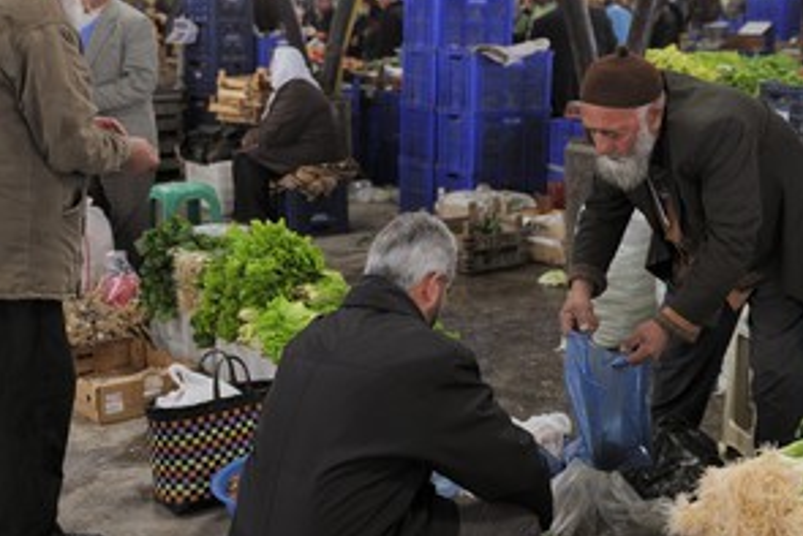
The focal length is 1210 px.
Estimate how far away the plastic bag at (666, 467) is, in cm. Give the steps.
Endpoints: (636, 492), (705, 432)
Physical size ≈ 27.9 cm
Apparent size = √((705 - 636)² + (492 - 432)²) = 91 px
Depth = focal length × physical size / apparent size = 1210 × 27.9 / 91 = 371.0 cm
